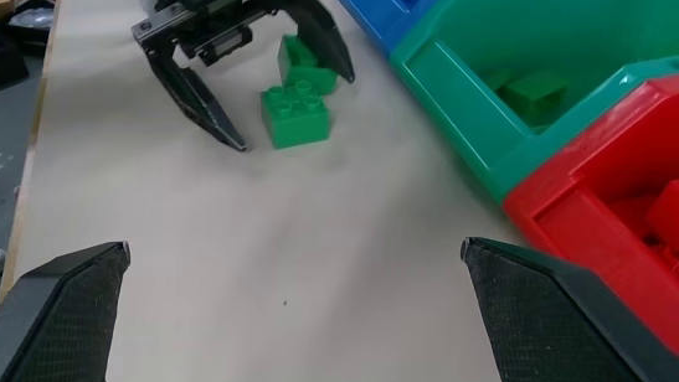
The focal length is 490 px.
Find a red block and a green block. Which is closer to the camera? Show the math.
Red block: pixel (597, 207), depth ~ 17.4 cm
Green block: pixel (294, 111), depth ~ 26.3 cm
Depths: 17.4 < 26.3
Closer: red block
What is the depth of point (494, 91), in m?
0.267
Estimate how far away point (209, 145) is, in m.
0.274
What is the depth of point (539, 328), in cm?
7.6
